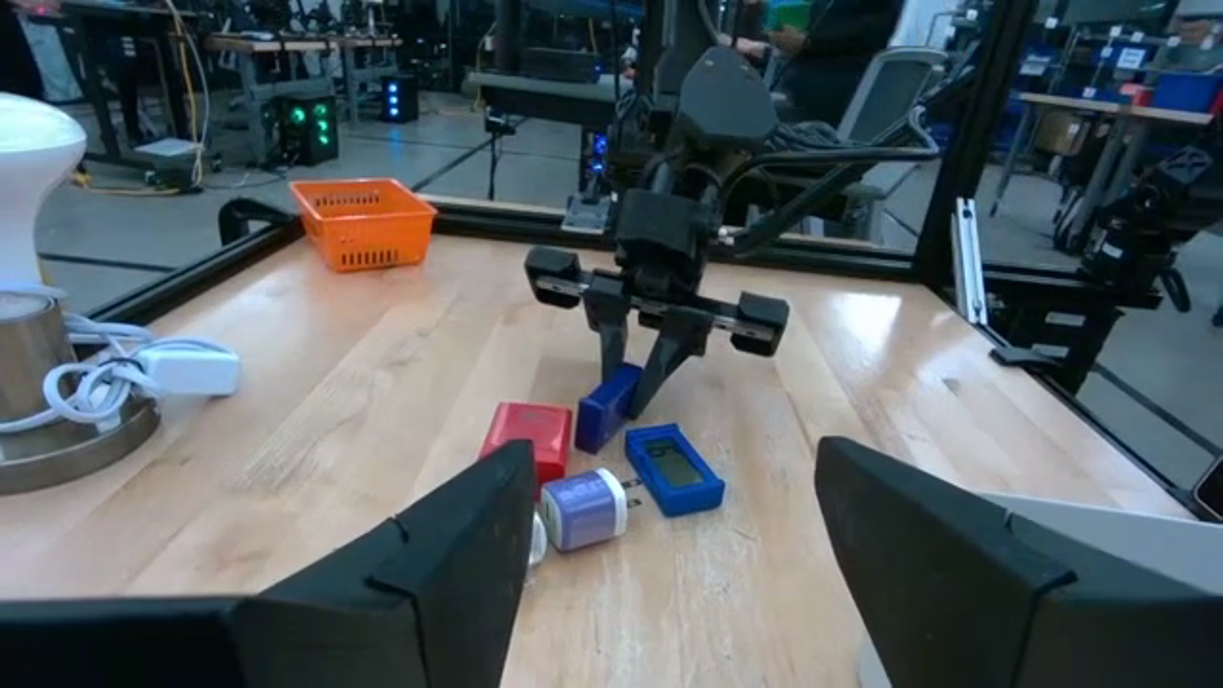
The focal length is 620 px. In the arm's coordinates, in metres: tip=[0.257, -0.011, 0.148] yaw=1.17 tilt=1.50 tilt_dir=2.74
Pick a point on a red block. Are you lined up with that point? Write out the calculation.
Red block: at (524, 421)
Where the gripper would land if it went straight down: below the image
Offset right in the image ~ -0.053 m
Offset up in the image ~ 0.217 m
Image right, in the arm's axes = (cos(yaw), sin(yaw)) = (cos(1.17), sin(1.17)) = (0.390, 0.921)
Image up, in the arm's axes = (-sin(yaw), cos(yaw)) = (-0.921, 0.390)
Move = offset right * image right + offset up * image up = -0.053 * (0.390, 0.921) + 0.217 * (-0.921, 0.390) = (-0.221, 0.036) m
Target = tip + move = (0.257, -0.011) + (-0.221, 0.036) = (0.036, 0.025) m
Distance to move = sqrt((-0.221)**2 + 0.036**2) = 0.224 m
Lined up (within 0.02 m)? 0.224 >= 0.02, so no
